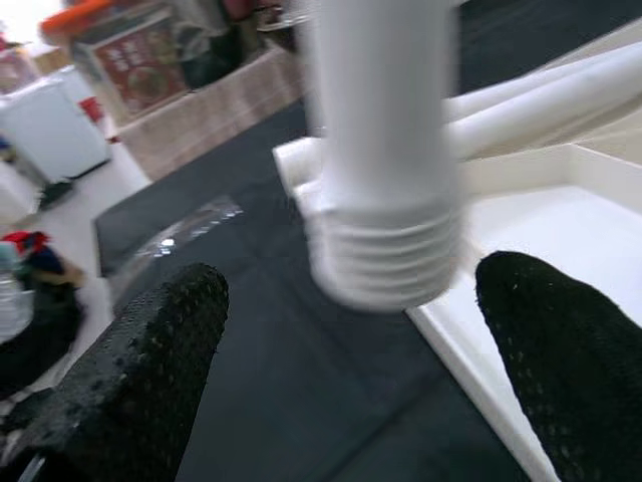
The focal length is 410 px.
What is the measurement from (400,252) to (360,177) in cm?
2.1

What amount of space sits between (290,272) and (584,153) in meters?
0.235

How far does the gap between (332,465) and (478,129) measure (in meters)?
0.240

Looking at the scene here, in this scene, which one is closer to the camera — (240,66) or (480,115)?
(480,115)

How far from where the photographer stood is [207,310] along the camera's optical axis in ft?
0.286

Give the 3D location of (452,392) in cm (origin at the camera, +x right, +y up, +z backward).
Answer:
(7.0, -8.1, -21.6)

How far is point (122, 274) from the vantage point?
17.26 inches

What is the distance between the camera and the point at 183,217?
0.491 meters

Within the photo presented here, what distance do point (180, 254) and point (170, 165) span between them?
0.675 meters

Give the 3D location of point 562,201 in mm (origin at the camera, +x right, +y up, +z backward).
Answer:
(166, 27, -277)

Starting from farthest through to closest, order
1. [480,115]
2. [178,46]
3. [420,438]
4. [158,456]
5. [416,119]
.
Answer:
[178,46] > [480,115] > [420,438] > [416,119] > [158,456]

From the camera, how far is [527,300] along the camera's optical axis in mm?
78

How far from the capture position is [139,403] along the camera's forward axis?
0.060m

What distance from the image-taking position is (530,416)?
0.079m

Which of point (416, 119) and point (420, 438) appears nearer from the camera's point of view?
point (416, 119)

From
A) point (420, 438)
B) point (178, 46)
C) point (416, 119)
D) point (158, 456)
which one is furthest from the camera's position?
point (178, 46)

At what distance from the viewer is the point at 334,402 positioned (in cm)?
23.9

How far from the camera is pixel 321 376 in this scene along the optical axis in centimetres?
25.6

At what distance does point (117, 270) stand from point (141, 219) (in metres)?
0.101

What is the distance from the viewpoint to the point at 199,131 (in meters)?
1.028

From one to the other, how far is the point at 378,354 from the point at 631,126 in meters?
0.256

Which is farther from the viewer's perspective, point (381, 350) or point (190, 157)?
point (190, 157)

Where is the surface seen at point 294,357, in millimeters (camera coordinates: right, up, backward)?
(-19, -80, -274)
